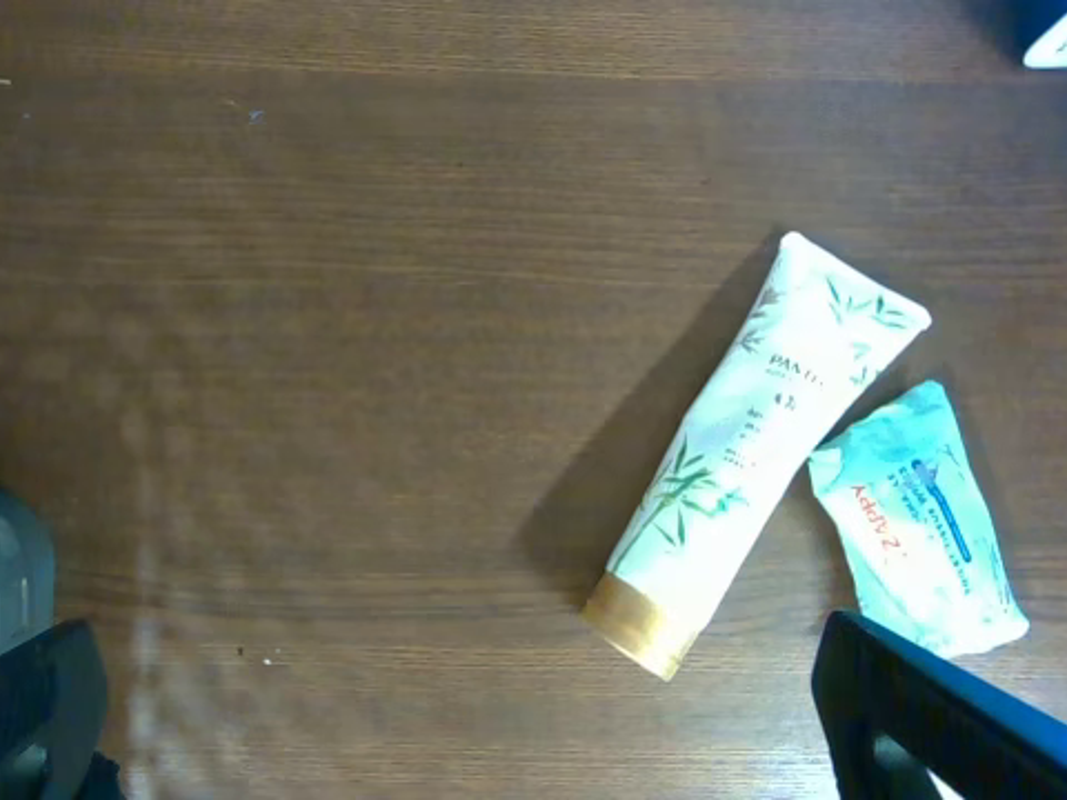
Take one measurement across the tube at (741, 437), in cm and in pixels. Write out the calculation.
True size ~ 21.0 cm
Edges: (600, 632), (862, 273)
Size in pixels = sqrt((862 - 600)**2 + (632 - 273)**2) = 444 px
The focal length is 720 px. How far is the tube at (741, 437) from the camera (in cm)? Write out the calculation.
Distance = focal length * true size / size in pixels = 720 * 21.0 / 444 = 34.1 cm
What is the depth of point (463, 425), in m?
0.354
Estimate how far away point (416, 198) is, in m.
0.357
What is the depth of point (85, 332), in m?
0.354
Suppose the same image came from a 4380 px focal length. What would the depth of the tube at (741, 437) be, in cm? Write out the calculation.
Distance = focal length * true size / size in pixels = 4380 * 21.0 / 444 = 207.2 cm
